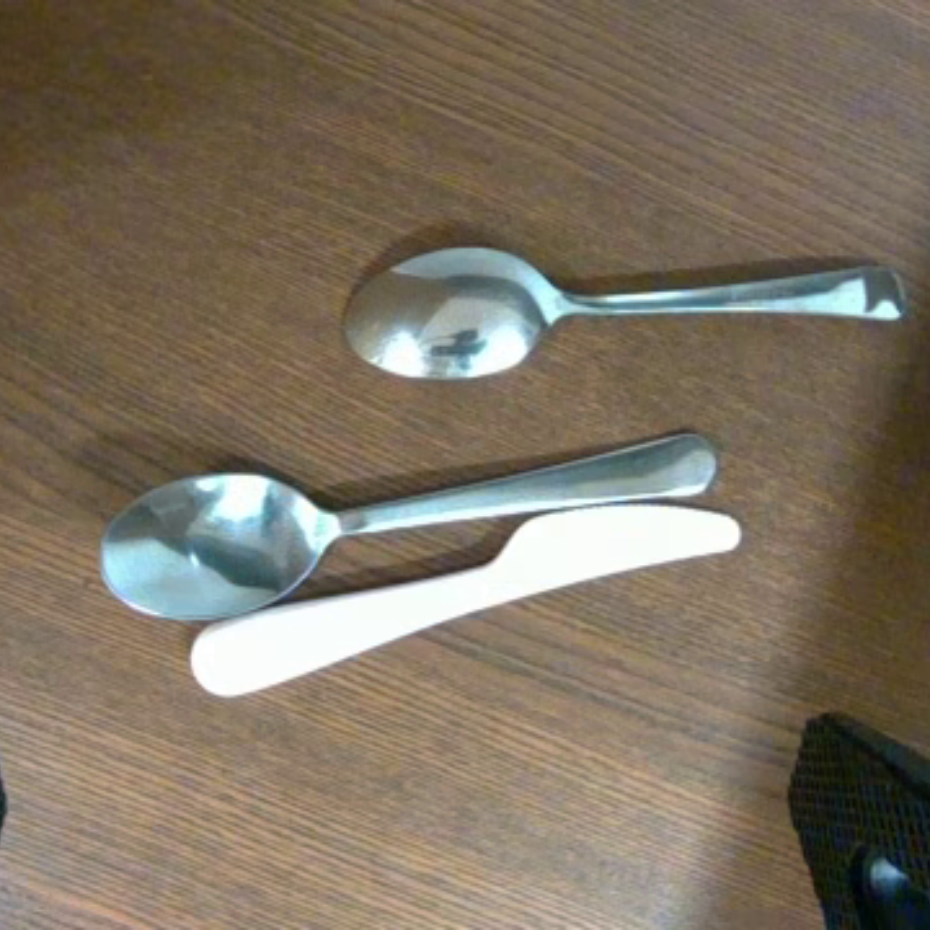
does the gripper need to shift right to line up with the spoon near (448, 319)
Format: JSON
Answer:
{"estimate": true}
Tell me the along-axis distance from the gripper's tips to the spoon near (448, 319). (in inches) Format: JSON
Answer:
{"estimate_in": 7.4}
